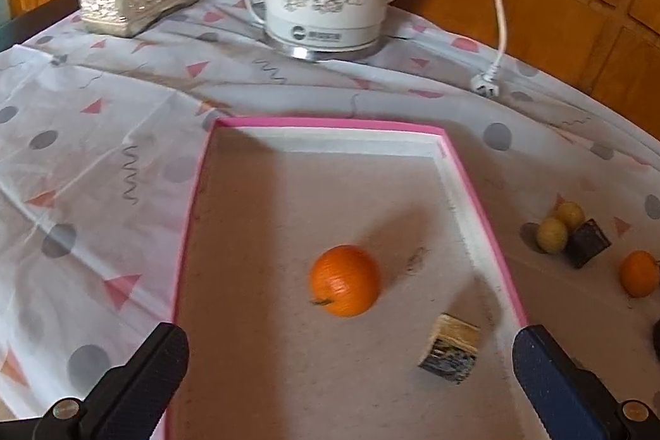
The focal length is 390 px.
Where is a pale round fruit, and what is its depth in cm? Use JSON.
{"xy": [551, 234], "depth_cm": 27.1}
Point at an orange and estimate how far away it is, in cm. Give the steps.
Location: (344, 274)
Edges: (314, 263), (377, 298)
Size in the image = √((377 − 314)² + (298 − 263)²) = 72 px
Real size ≈ 3.8 cm
Depth = focal length × real size / size in the image = 390 × 3.8 / 72 = 20.6 cm
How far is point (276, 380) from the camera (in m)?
0.187
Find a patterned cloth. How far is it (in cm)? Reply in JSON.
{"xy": [45, 180], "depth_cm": 24.9}
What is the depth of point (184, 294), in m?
0.190
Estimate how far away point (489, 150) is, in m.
0.350
